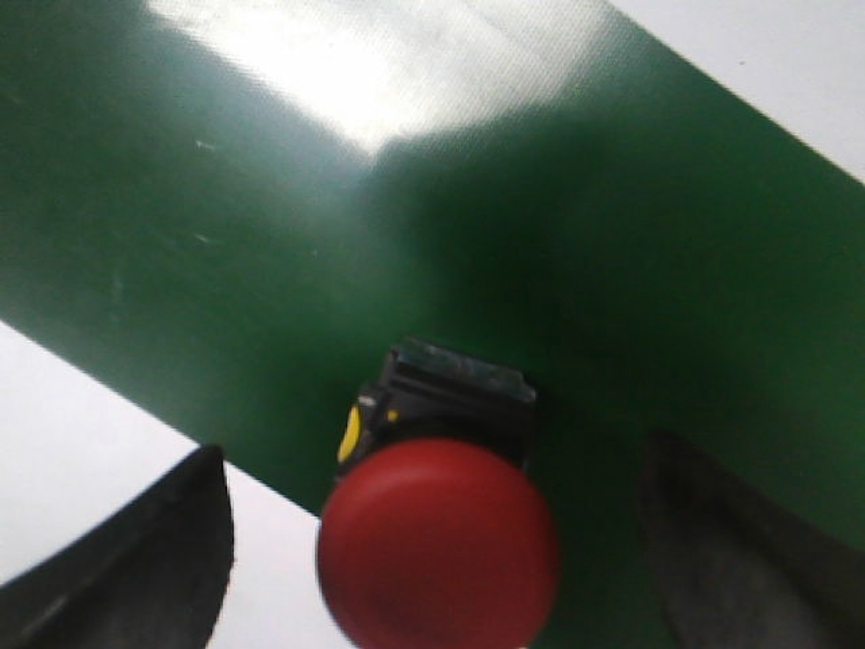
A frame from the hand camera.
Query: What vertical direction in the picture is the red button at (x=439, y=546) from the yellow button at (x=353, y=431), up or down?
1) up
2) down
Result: 2
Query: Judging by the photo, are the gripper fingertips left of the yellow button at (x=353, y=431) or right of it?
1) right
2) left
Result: 1
